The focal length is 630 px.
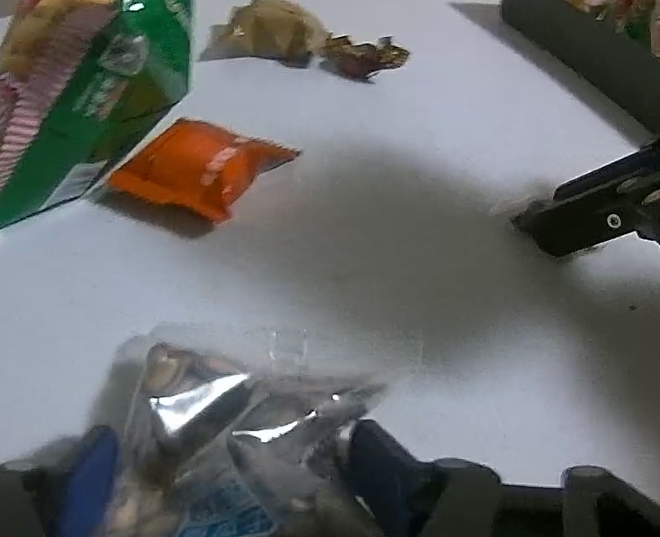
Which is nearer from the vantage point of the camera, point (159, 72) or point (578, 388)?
point (578, 388)

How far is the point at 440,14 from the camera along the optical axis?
42.9 cm

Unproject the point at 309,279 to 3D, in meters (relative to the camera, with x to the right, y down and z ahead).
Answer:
(-0.007, 0.004, 0.216)

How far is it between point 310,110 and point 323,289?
4.95 inches

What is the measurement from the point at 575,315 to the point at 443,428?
7.4 cm

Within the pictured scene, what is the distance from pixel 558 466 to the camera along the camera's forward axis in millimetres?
168

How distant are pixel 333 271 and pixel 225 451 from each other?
0.103 metres

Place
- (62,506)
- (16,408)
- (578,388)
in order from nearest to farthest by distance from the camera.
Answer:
1. (62,506)
2. (16,408)
3. (578,388)

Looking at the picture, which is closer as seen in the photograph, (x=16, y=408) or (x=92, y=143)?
(x=16, y=408)

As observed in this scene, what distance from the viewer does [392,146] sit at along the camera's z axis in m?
0.284

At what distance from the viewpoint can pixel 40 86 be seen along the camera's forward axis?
18.0 cm

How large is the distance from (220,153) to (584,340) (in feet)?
0.490

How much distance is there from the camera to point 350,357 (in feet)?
0.631

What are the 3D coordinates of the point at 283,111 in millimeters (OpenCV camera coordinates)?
(-22, -78, 301)

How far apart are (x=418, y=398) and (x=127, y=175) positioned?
138 mm

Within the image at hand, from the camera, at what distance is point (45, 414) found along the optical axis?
16.5cm

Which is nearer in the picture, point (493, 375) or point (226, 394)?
point (226, 394)

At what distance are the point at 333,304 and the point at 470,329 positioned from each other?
0.047 meters

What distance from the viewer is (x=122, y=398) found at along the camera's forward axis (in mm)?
173

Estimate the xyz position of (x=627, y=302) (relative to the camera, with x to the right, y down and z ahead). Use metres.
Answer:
(0.116, 0.012, 0.221)

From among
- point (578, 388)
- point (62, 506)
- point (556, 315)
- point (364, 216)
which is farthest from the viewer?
point (364, 216)

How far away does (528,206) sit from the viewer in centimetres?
25.2

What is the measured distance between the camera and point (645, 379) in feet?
0.637
